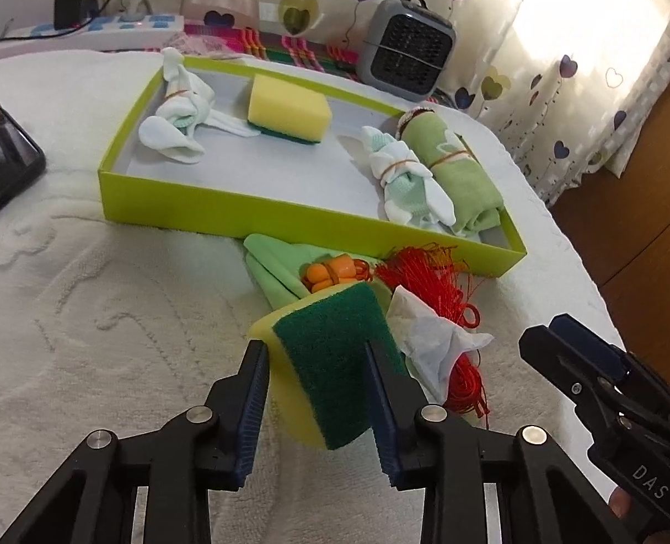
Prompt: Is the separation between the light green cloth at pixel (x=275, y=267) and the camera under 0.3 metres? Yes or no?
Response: Yes

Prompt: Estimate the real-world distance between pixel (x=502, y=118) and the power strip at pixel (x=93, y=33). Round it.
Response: 0.79 metres

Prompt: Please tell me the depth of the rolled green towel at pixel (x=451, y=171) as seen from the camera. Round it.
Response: 0.24 metres

